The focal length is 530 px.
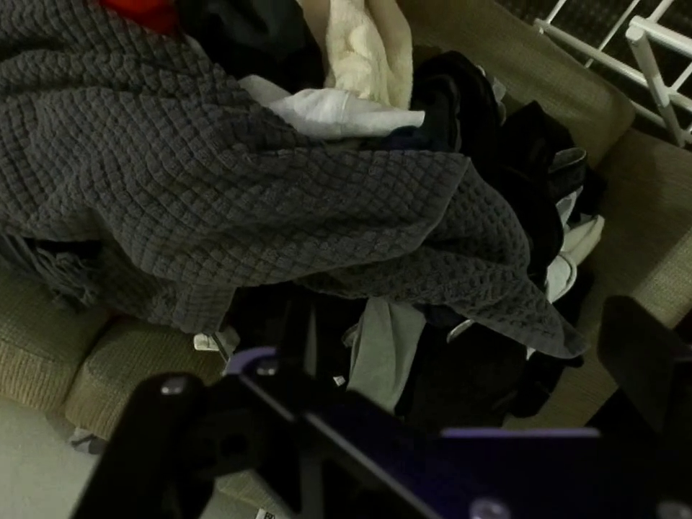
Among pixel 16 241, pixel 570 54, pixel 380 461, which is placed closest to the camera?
pixel 380 461

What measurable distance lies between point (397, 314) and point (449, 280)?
0.12m

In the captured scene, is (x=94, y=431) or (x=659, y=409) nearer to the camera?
(x=659, y=409)

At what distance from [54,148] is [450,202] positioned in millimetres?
383

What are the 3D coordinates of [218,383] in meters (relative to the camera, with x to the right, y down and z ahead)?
(-0.028, 0.028, 0.119)

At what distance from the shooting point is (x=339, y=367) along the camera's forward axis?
0.61 m

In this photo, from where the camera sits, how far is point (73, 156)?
504mm

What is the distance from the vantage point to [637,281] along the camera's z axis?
718 millimetres

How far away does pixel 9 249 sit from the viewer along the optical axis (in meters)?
0.62

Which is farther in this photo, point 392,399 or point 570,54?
point 570,54

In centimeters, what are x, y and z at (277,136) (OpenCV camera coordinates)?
(-5.7, -10.3, 44.3)

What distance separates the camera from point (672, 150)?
771 mm

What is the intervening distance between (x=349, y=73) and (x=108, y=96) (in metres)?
0.25

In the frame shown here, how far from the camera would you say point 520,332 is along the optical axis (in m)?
0.53

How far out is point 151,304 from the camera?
0.65 m

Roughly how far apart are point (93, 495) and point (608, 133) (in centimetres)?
92.4

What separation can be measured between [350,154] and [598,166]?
59.8cm

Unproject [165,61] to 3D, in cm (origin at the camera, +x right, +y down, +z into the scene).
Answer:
(-17.7, -19.4, 52.5)

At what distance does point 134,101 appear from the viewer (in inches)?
17.93

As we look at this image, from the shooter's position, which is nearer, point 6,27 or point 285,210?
point 285,210

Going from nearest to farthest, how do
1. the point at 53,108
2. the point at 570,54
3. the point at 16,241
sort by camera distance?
1. the point at 53,108
2. the point at 16,241
3. the point at 570,54

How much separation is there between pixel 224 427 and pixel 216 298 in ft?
1.59

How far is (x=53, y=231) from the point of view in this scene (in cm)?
51.7
